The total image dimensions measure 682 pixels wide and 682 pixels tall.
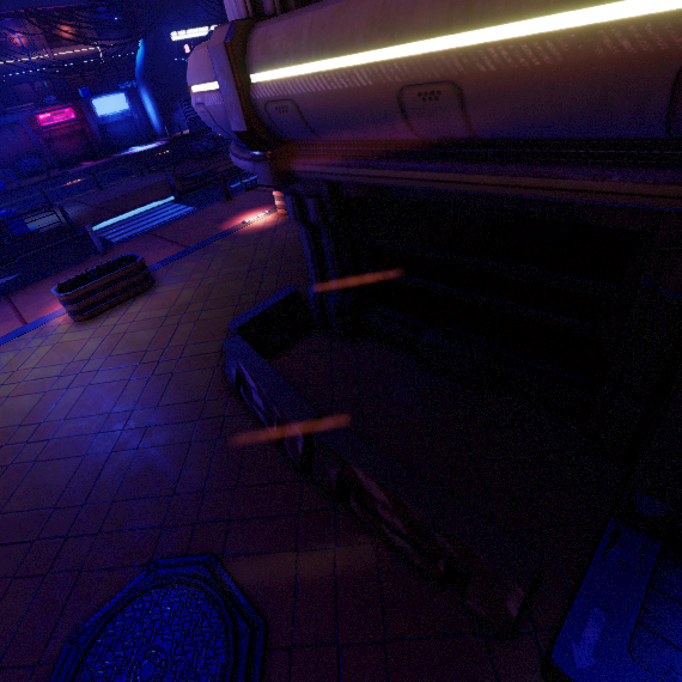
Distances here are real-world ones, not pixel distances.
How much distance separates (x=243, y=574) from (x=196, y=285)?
7.78 metres

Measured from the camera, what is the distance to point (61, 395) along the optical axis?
23.8 ft

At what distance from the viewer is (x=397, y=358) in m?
6.58

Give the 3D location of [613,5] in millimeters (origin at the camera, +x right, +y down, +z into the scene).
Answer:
(1535, -1897, 2237)

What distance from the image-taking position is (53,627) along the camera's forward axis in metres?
4.01

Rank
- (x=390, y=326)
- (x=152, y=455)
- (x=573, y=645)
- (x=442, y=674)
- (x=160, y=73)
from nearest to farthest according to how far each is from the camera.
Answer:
(x=573, y=645), (x=442, y=674), (x=152, y=455), (x=390, y=326), (x=160, y=73)

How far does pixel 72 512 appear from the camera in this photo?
512cm

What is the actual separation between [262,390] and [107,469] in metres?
2.73

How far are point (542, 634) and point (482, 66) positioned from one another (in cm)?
464

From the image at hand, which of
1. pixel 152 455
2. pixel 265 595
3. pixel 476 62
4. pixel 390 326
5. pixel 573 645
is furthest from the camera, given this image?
pixel 390 326

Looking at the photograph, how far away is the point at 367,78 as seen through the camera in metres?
3.39

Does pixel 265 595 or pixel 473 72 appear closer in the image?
pixel 473 72

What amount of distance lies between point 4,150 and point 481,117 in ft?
150

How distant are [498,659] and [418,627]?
69cm

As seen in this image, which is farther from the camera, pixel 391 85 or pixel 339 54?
pixel 339 54

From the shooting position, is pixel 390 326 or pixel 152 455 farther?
pixel 390 326

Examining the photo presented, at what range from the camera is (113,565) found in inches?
175

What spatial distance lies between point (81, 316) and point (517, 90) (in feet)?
33.7

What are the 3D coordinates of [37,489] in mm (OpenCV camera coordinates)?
(-4513, 2216, 5520)

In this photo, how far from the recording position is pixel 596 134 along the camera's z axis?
109 inches

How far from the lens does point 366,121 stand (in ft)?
12.3

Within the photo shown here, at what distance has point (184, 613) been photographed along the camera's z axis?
3843 mm

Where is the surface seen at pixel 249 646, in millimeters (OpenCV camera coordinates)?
(-872, 2896, 3569)
